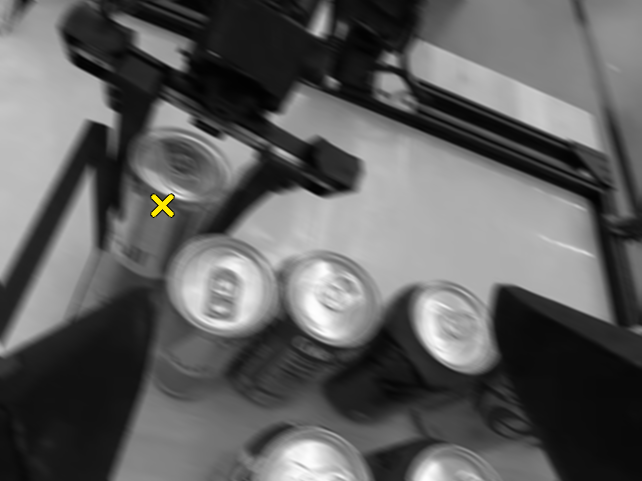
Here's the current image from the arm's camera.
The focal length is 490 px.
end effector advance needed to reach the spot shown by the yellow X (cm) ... 13
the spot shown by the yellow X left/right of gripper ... left
